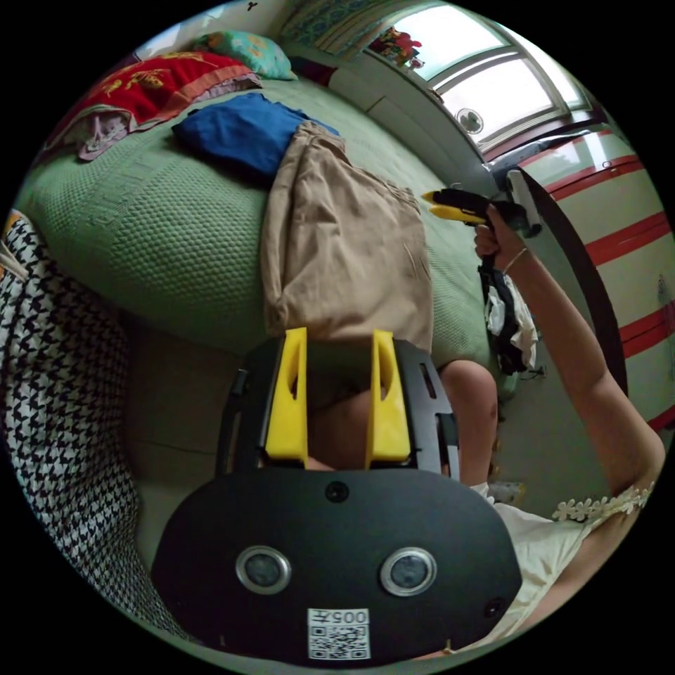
Operator: Estimate the real-world distance between point (165, 306) and point (216, 309). Give it in centimeters. Leave out the unit.
Robot: 7.0
Operator: Compute the depth of point (500, 387) in camera coordinates. Give it in centimeters. Leave out the unit.
Robot: 79.4
Operator: Report the point-to-point distance between point (210, 189) and point (500, 387). Give it in centimeters. Leave out the unit.
Robot: 124.7
Operator: Relative to the camera, is point (495, 337) farther off than point (165, 306)?
Robot: Yes
Operator: What distance separates point (185, 298) from the camera? Give it in centimeters. Leave out the unit.
Robot: 19.2
Operator: Distance of point (294, 233) relative to point (185, 298)? Give it in centimeters. Leave out the unit.
Robot: 16.0
Operator: So how far away from us is point (294, 233) in this picture? Give it in centimeters. Leave out the unit.
Robot: 22.7
